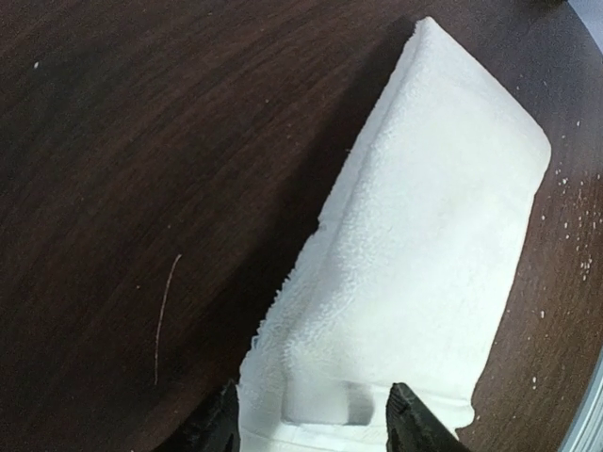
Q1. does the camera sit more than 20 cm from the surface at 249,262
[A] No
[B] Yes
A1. A

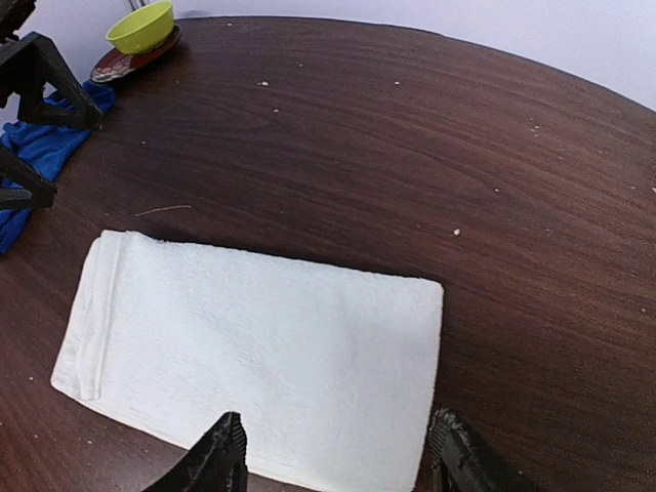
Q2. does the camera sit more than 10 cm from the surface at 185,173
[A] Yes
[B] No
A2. A

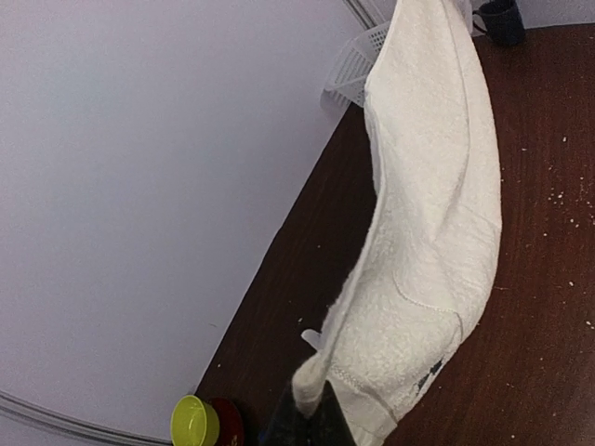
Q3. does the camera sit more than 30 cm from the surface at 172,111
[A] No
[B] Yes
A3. B

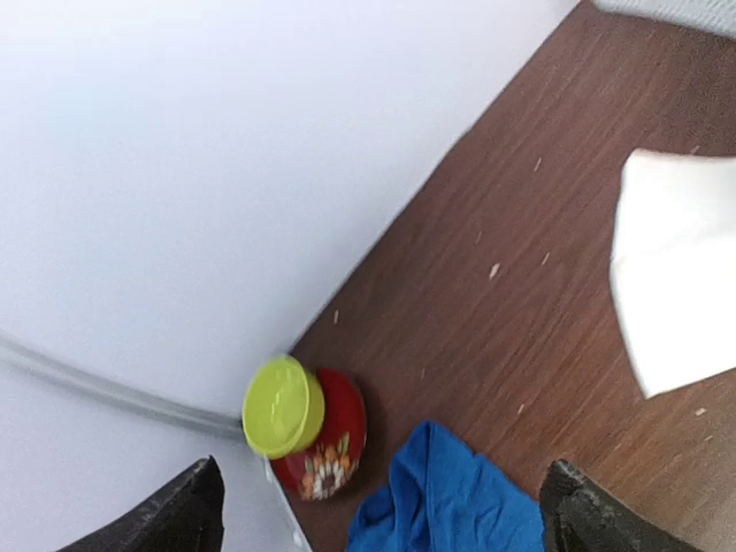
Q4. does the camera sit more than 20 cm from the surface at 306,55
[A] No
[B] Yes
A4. B

